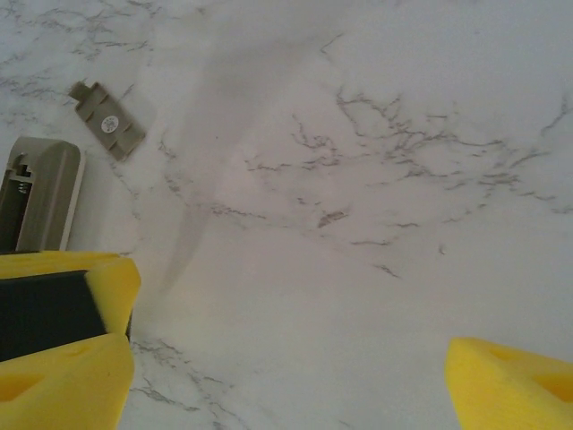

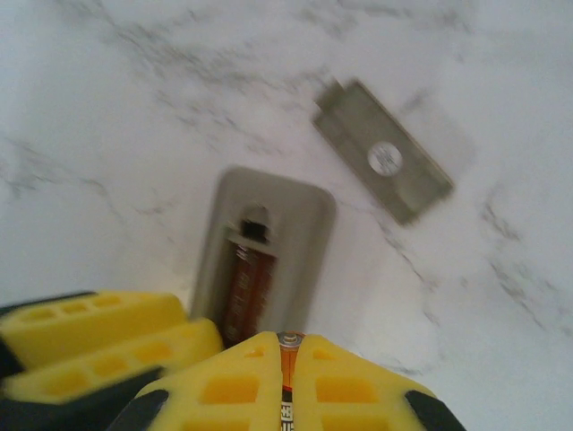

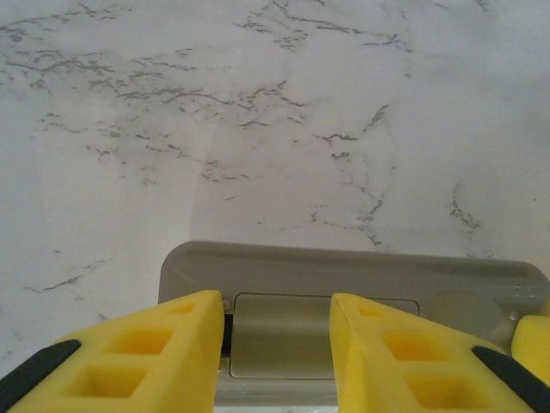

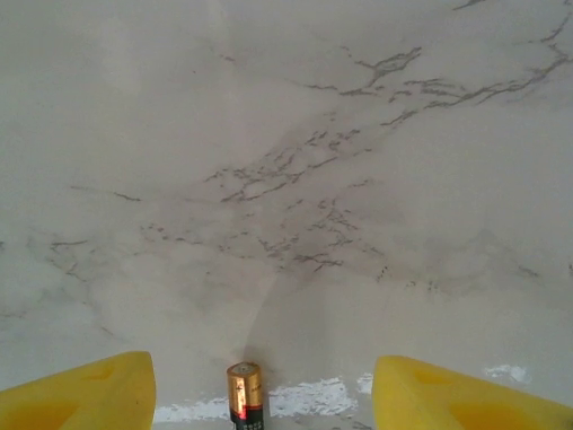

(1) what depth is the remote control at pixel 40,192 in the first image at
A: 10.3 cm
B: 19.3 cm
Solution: B
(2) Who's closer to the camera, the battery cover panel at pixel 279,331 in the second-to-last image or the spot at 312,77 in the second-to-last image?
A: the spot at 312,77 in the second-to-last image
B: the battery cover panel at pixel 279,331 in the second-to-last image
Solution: B
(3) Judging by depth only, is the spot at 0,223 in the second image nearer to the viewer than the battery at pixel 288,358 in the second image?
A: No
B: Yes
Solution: A
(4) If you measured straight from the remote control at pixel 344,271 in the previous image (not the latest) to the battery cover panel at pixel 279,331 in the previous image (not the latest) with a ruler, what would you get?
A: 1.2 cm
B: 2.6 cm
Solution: B
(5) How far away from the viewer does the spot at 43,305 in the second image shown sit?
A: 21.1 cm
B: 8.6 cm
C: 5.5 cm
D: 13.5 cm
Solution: D
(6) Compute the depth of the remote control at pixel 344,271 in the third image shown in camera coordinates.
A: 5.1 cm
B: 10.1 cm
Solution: B
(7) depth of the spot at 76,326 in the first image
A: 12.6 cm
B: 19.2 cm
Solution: A
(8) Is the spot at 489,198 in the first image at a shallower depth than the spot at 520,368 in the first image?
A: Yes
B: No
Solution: B
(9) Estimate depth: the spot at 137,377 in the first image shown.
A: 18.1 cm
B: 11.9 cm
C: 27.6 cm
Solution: A
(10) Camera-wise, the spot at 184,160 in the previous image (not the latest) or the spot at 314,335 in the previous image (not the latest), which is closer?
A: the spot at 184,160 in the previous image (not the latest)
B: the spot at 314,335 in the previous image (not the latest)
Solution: B
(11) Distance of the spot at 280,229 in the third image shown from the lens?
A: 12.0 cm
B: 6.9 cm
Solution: A
